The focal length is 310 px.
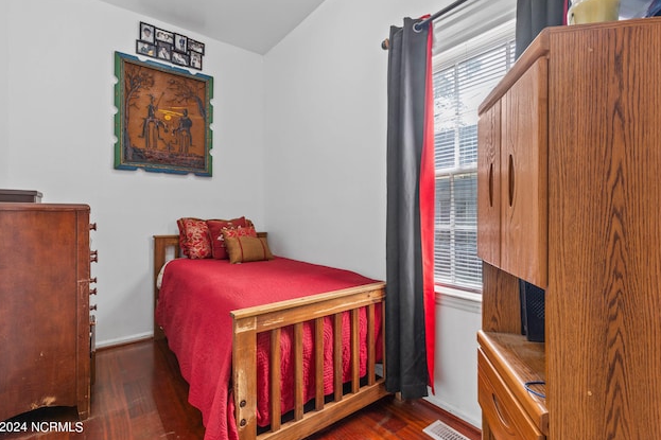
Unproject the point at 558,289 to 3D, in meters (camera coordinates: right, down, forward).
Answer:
(0.42, 0.13, 0.58)

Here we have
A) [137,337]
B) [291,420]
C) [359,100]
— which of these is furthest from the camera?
[137,337]

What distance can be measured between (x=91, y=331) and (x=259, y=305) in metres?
1.24

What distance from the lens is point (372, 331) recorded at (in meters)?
1.71

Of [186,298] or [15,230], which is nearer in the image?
[15,230]

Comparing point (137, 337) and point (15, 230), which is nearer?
point (15, 230)

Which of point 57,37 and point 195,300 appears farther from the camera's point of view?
point 57,37

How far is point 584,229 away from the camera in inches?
22.6

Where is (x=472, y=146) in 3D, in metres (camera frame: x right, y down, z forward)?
(0.74, -0.38, 1.65)

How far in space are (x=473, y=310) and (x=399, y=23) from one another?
1727 millimetres

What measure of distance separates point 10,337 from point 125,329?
4.26ft

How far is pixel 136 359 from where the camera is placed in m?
2.34

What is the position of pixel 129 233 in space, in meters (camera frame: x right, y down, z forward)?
(-1.72, 0.12, 2.67)

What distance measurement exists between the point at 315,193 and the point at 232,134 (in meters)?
1.24

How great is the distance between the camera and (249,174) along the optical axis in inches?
130

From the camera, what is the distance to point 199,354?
1.46m

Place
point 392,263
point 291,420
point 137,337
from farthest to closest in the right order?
point 137,337 > point 392,263 > point 291,420

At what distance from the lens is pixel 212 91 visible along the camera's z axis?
10.0 ft

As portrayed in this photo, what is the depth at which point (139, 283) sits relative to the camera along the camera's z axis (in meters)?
2.71

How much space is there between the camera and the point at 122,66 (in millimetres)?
2603

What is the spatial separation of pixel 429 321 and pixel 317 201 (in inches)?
51.5

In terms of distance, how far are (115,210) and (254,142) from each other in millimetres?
1434

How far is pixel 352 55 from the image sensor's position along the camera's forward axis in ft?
7.37
